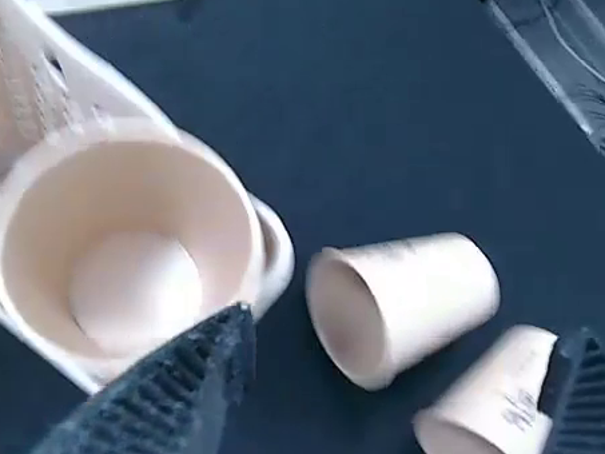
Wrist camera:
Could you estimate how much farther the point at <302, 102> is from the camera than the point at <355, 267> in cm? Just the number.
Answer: 8.2
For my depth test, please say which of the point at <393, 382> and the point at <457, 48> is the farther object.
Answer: point at <457, 48>
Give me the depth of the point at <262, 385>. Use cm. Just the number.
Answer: 33.5
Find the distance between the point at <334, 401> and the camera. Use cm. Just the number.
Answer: 34.5
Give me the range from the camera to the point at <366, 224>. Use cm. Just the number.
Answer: 37.0
